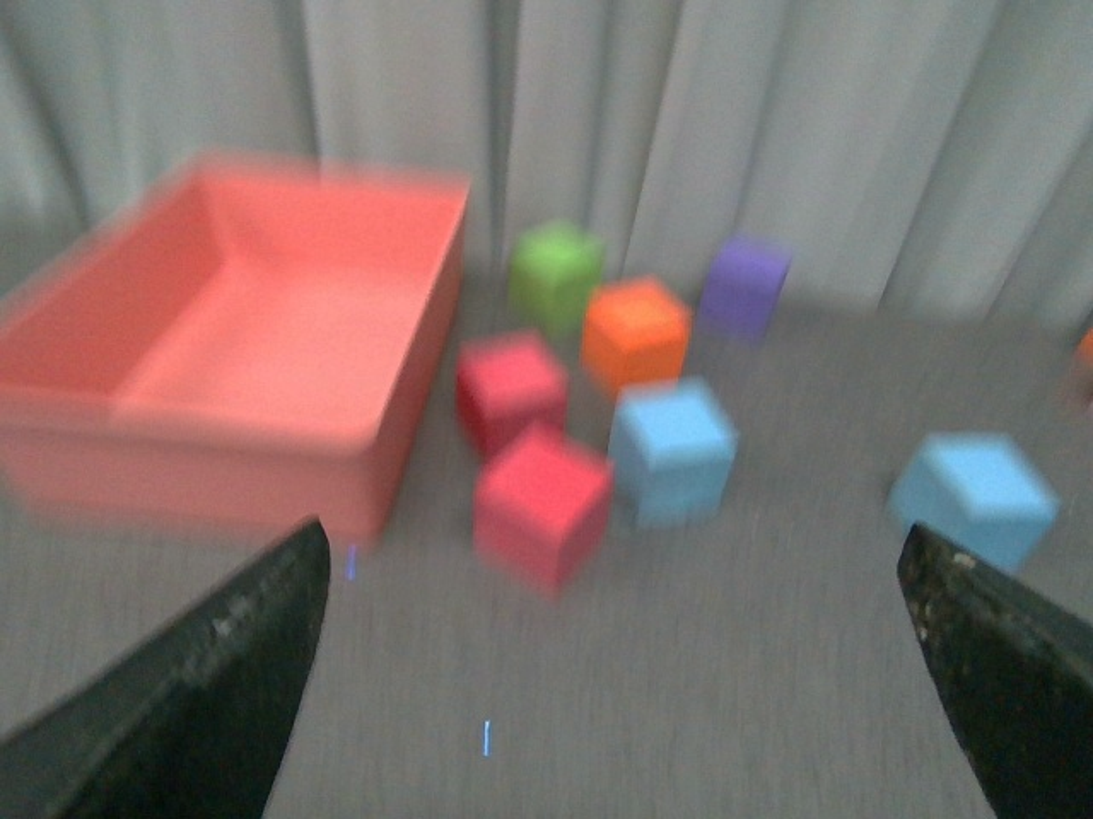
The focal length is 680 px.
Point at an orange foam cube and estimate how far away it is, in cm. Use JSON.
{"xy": [636, 340], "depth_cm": 50.9}
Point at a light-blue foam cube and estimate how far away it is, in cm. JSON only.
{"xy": [969, 485], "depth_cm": 40.8}
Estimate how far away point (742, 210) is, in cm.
66.1
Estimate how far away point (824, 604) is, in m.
0.410
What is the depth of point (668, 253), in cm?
67.9
